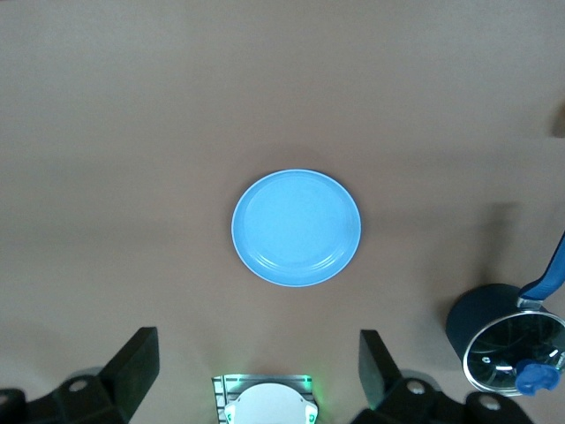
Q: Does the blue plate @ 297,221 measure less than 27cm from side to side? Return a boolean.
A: true
